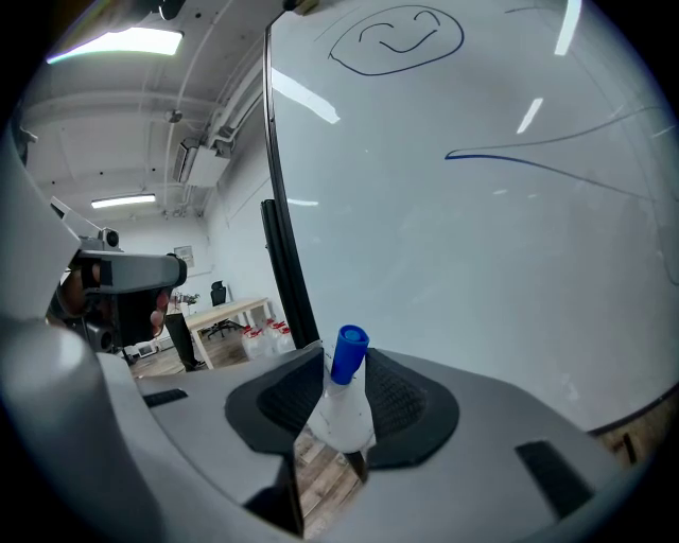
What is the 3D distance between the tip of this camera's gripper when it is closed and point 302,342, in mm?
98

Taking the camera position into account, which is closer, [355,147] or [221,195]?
[355,147]

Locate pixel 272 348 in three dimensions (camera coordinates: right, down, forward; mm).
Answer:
(-755, 885, 1591)

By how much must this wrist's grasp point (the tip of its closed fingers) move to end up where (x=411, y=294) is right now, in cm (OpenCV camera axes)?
(5.8, -3.5, 0.1)

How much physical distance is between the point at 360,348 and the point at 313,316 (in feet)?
0.308

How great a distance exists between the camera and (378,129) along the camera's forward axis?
0.095 metres

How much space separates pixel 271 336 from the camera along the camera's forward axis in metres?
1.602

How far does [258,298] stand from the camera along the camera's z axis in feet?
7.165

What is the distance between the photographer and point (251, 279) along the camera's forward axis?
233.7 centimetres

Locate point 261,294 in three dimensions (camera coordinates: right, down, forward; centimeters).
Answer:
(-117.9, 38.2, 224.2)

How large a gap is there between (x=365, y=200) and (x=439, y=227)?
0.056 m

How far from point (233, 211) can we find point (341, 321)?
2.963 meters

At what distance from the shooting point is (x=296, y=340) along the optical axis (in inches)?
7.45

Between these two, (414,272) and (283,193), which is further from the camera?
(283,193)

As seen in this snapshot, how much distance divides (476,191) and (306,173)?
14.2 cm

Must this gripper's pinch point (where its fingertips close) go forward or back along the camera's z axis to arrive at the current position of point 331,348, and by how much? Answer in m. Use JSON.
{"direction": "forward", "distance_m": 0.060}

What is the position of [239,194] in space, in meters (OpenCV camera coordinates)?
(-1.564, -1.155, 2.108)

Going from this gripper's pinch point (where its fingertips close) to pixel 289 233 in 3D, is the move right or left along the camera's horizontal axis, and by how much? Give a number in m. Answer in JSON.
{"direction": "left", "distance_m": 0.050}

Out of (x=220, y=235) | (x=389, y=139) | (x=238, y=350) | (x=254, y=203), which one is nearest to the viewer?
(x=389, y=139)

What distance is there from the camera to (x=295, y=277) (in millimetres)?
178

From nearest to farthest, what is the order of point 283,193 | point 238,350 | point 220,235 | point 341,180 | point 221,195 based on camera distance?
point 341,180
point 283,193
point 238,350
point 221,195
point 220,235

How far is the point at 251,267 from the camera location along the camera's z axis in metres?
2.250

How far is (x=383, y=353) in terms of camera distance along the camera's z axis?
0.092m

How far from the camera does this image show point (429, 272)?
9.8 centimetres

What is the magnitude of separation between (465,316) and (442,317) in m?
0.015

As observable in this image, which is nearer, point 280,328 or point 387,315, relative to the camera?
point 387,315

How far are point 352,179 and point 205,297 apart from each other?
493.3 centimetres
